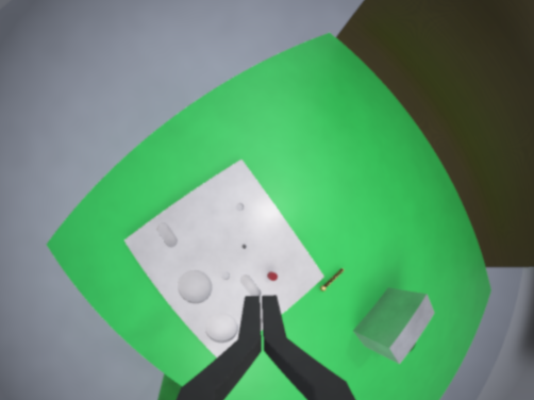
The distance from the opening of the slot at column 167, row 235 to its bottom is 0.005m.
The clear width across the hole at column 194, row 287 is 0.041m.
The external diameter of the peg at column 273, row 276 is 0.010m.
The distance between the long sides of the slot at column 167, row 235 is 0.015m.
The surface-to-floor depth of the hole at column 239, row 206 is 0.004m.
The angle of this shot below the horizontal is 70 deg.
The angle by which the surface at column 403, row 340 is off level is 1 deg.
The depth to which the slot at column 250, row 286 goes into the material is 0.008m.
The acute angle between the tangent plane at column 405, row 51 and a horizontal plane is 90 deg.
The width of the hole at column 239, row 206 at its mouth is 0.010m.
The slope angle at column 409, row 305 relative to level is 90 deg.
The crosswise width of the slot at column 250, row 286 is 0.013m.
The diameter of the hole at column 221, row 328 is 0.040m.
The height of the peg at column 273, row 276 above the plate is 0.010m.
